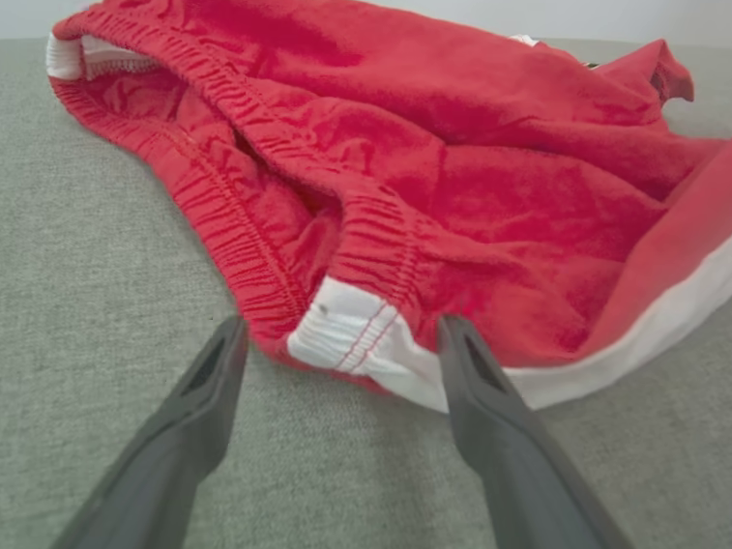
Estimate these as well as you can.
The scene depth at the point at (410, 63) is 19.3 cm.
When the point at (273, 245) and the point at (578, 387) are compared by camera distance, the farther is the point at (273, 245).
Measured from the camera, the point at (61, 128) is 19.4 cm away.
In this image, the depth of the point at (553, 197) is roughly 17.1 cm.
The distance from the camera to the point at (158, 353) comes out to 12.5 cm.
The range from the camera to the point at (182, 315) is 13.5 cm.
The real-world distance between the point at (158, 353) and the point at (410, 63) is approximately 14.5 cm.
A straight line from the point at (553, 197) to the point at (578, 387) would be 7.7 cm long.
